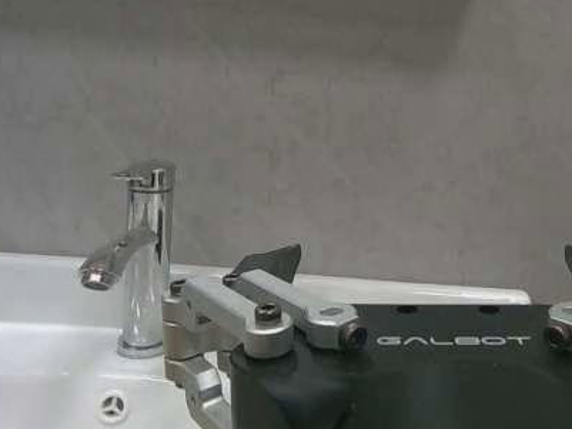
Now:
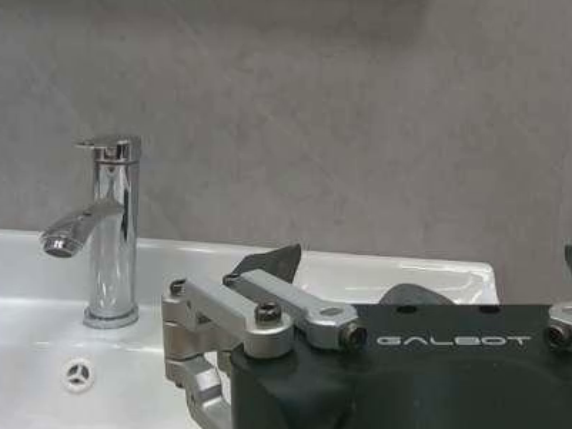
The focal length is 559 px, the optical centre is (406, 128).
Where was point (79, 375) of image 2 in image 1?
[113, 407]
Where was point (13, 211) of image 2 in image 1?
[47, 236]
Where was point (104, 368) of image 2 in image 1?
[138, 400]
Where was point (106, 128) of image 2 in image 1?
[139, 154]
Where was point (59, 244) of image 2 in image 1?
[96, 277]
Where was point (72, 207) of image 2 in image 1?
[106, 234]
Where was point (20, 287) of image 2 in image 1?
[54, 313]
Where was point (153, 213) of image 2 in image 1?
[186, 239]
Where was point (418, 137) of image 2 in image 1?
[452, 161]
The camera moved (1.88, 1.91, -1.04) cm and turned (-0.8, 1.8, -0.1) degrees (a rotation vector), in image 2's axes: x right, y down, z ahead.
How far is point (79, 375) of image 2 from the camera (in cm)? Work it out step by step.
Same point in image 1: (113, 407)
Lens distortion: small
Without the rotation = (113, 407) rotated by (0.8, -1.8, 0.1) degrees = (92, 401)
Disparity in y = 401 − 375 = 26 px
Pixels from centre = 401 − 128 = 273 px
Depth = (focal length × move down − pixels from centre × move ahead) ÷ disparity = (559 × 1.91 − 273 × (-1.04)) ÷ 26 = (1067.69 − (-283.92)) ÷ 26 = 1351.61 ÷ 26 = 52.0 cm
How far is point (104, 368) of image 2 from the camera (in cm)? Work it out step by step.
Same point in image 1: (138, 400)
Lens distortion: small
Without the rotation = (138, 400) rotated by (0.8, -1.8, 0.1) degrees = (117, 394)
Disparity in y = 394 − 368 = 26 px
Pixels from centre = 394 − 128 = 266 px
Depth = (focal length × move down − pixels from centre × move ahead) ÷ disparity = (559 × 1.91 − 266 × (-1.04)) ÷ 26 = (1067.69 − (-276.64)) ÷ 26 = 1344.33 ÷ 26 = 51.7 cm
